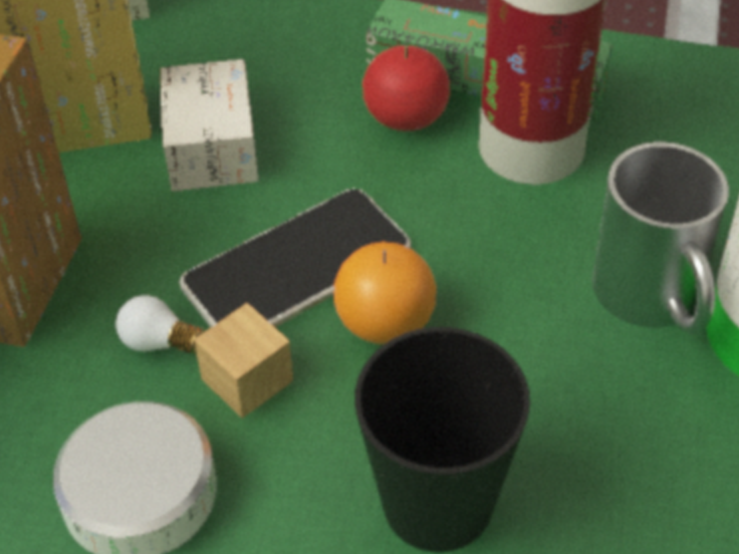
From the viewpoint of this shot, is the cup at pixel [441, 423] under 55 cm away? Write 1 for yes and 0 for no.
0
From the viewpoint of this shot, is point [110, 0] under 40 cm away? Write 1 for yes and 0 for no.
0
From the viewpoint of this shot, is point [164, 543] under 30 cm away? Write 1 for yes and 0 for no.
0
